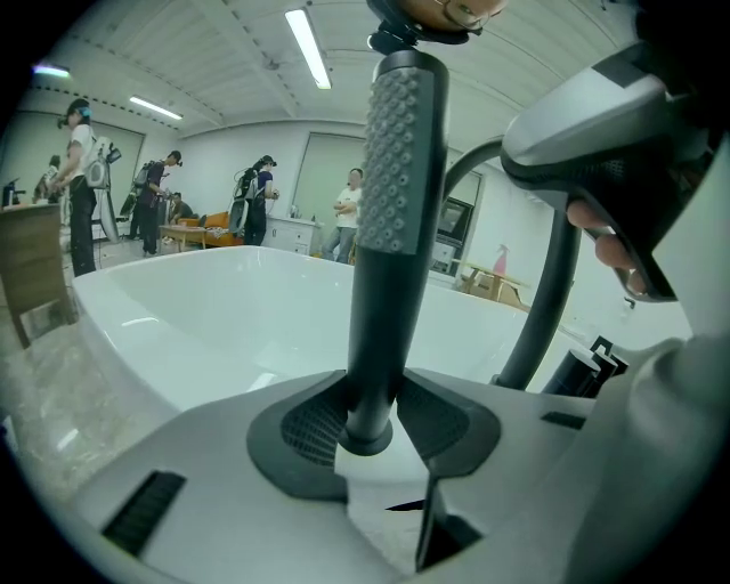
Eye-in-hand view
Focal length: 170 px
Could you estimate how far point x=500, y=343 is from the camera? (in metres)
About 0.73 meters.
Point x=327, y=149 is further than point x=314, y=295 by how much? (in metres)
1.80 meters.
I want to know how far point x=295, y=185 is from the camera. (in metres)
I'd say 2.67 meters.
